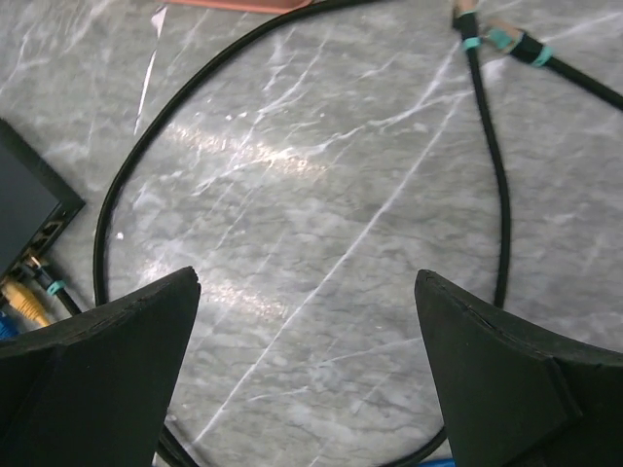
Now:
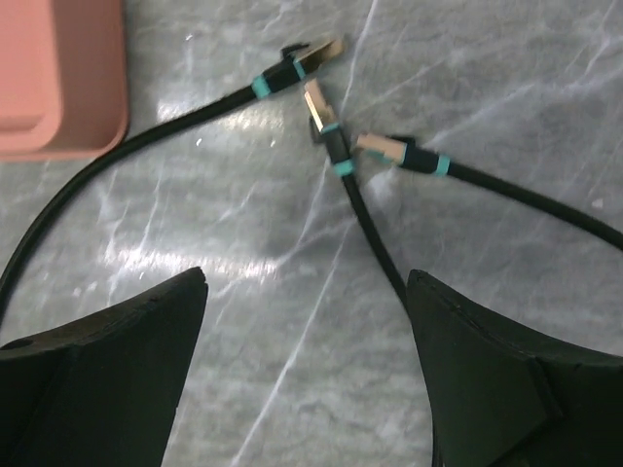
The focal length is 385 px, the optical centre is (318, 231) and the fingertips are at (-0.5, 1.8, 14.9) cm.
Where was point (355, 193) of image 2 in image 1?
[475, 68]
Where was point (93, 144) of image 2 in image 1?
[287, 4]
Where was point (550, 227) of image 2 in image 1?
[620, 122]
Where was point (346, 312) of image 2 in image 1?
[442, 168]
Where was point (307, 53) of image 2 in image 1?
out of view
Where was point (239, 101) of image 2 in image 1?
out of view
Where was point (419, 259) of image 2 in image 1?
[511, 132]
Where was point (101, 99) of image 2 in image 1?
out of view
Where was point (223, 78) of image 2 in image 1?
out of view
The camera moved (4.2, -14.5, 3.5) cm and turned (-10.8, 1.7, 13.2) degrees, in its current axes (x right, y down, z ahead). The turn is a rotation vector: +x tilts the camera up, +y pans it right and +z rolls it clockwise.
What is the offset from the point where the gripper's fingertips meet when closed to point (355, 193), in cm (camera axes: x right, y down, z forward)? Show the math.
In image 1: (475, 68)
Lens distortion: small
Corrected for the turn = (475, 68) rotated by (10.8, -1.7, -13.2) degrees = (425, -59)
Disparity in y = -59 - 193 = -252 px
Pixels from centre = -59 - 231 = -290 px
Depth = (focal length · move down - pixels from centre · move ahead) / disparity = (385 · (-14.5) - (-290) · 3.5) / (-252) = (-5582.5 - (-1015)) / (-252) = -4567.5 / (-252) = 18.1 cm
Right of the camera = (x - centre x) · depth / focal length = (355 - 318) · 18.1 / 385 = 1.7 cm
Down from the camera = (y - centre y) · depth / focal length = (193 - 231) · 18.1 / 385 = -1.8 cm
From the fingertips = (right, down, depth) - fingertips = (1.7, -1.8, 18.1) - (-0.5, 1.8, 14.9) = (2.2, -3.6, 3.2) cm
Would the fingertips close on that exact spot? no
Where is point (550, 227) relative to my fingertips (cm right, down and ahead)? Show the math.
In image 1: (620, 122)
Lens distortion: small
Corrected for the turn = (620, 122) rotated by (10.8, -1.7, -13.2) degrees = (585, -30)
Disparity in y = -30 - 227 = -257 px
Pixels from centre = -30 - 231 = -261 px
Depth = (focal length · move down - pixels from centre · move ahead) / disparity = (385 · (-14.5) - (-261) · 3.5) / (-257) = (-5582.5 - (-913.5)) / (-257) = -4669 / (-257) = 18.2 cm
Right of the camera = (x - centre x) · depth / focal length = (550 - 318) · 18.2 / 385 = 11.0 cm
Down from the camera = (y - centre y) · depth / focal length = (227 - 231) · 18.2 / 385 = -0.2 cm
From the fingertips = (right, down, depth) - fingertips = (11.0, -0.2, 18.2) - (-0.5, 1.8, 14.9) = (11.5, -2.0, 3.3) cm
Would the fingertips close on that exact spot? no
